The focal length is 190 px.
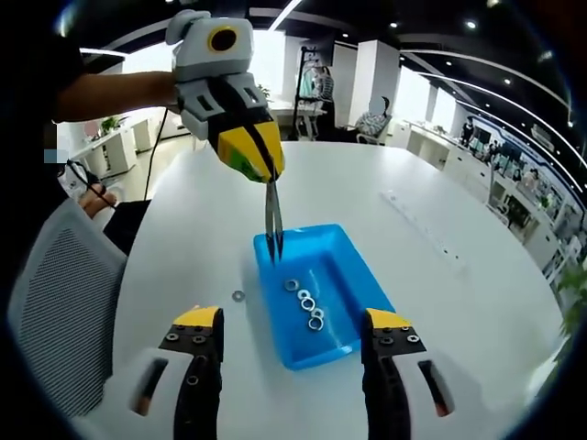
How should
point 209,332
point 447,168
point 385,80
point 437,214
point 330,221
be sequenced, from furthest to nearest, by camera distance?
1. point 385,80
2. point 447,168
3. point 437,214
4. point 330,221
5. point 209,332

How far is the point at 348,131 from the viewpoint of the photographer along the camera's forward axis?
83.42 inches

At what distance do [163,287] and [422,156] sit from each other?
11.781ft

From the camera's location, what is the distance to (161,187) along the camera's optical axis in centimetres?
42.8

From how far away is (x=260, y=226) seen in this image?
336mm

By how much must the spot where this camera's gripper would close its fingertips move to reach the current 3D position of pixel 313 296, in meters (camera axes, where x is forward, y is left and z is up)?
(0.110, -0.020, -0.031)

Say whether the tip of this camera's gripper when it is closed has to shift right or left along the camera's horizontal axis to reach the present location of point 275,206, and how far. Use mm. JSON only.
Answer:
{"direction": "left", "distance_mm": 19}

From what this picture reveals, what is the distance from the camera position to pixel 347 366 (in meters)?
0.165

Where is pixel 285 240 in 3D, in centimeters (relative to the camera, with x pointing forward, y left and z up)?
(25.7, 1.2, -2.2)

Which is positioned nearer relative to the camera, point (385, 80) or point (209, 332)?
point (209, 332)

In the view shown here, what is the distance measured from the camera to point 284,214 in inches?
14.46

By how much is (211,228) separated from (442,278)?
1.395 feet

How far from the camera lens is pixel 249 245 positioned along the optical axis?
0.983 feet

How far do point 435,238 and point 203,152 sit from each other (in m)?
0.780

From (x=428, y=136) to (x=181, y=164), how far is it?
3.378 metres

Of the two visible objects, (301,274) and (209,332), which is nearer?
(209,332)

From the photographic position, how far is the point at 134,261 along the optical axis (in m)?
0.239

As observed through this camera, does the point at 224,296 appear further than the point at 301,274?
No

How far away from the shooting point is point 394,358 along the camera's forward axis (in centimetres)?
7.7

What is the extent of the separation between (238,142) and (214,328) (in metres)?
0.130

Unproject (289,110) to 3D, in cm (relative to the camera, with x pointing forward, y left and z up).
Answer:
(198.8, 6.3, 132.5)

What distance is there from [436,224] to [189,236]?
54.1 cm

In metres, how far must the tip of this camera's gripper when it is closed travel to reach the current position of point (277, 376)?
0.103

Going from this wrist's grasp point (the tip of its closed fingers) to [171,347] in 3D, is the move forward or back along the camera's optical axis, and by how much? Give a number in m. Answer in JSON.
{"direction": "back", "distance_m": 0.045}

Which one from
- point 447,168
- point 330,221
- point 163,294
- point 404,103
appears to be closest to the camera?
point 163,294

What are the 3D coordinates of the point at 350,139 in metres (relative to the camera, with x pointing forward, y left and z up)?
(2.091, -0.668, 1.004)

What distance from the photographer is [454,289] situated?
9.52 inches
